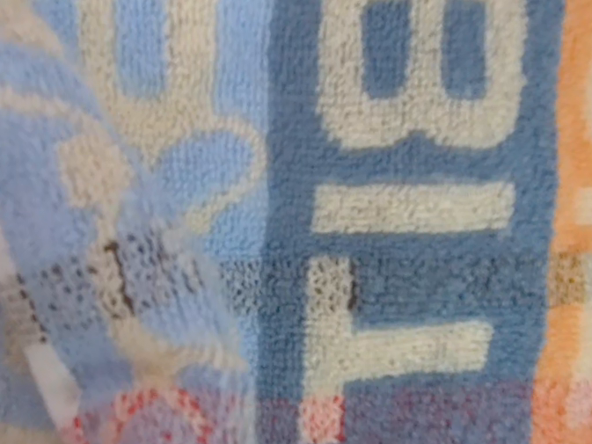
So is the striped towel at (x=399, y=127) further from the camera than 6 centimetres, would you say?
yes
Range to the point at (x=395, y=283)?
about 11.7 centimetres
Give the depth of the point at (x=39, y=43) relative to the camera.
about 9.0 centimetres
